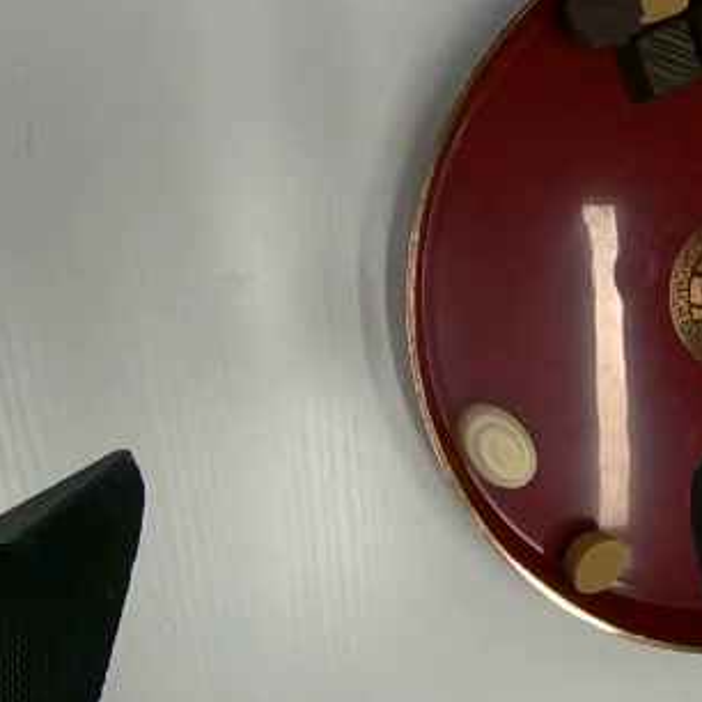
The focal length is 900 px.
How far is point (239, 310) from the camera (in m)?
0.34
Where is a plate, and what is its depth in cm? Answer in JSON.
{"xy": [549, 338], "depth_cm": 36.3}
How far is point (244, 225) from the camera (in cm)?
33.4
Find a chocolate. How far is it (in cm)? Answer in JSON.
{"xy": [664, 51], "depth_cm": 34.3}
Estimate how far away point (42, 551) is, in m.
0.11
